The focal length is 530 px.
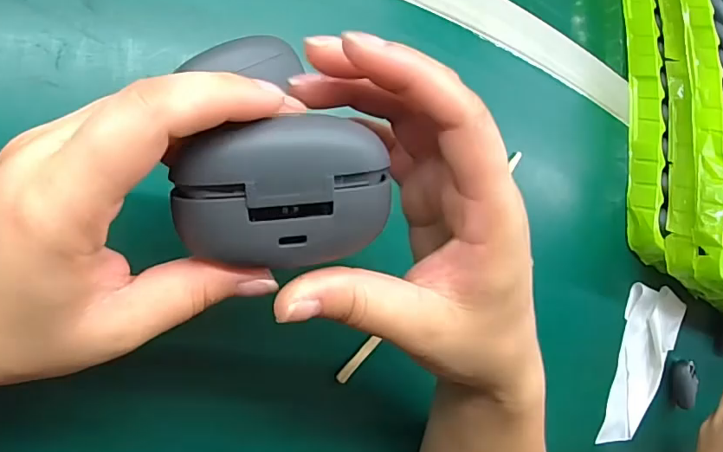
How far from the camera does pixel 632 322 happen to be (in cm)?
43.5

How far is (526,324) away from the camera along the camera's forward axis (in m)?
0.202

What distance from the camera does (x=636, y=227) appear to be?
0.412m

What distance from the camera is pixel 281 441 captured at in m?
0.280

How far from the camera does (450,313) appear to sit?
0.606 feet

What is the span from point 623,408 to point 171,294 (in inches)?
17.63

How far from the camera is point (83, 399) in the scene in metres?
0.223

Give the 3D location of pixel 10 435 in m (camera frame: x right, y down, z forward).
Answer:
(-0.171, 0.102, 0.206)

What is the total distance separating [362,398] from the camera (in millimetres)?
299

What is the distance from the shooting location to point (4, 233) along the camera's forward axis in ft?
0.373

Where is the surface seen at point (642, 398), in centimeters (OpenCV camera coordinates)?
(29.2, 14.0, 45.8)

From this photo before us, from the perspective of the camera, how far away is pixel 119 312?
14.5 cm

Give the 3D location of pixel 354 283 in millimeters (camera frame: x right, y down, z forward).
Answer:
(-3, 19, 178)
